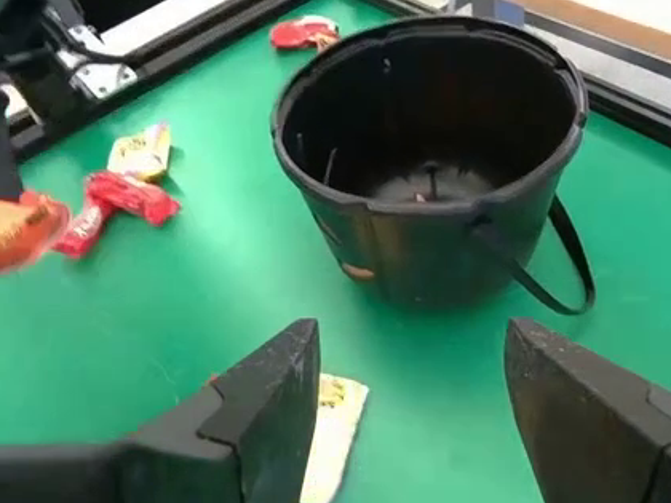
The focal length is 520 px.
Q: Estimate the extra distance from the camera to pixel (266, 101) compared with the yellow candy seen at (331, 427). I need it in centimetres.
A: 23.8
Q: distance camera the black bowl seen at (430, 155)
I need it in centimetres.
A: 41.5
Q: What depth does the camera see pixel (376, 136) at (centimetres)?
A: 39.3
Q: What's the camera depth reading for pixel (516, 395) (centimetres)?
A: 9.7
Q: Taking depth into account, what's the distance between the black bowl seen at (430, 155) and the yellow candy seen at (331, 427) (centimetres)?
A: 22.4
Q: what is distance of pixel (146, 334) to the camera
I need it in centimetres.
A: 40.2
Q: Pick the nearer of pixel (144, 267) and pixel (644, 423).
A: pixel (644, 423)
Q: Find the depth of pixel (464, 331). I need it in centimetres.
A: 34.7
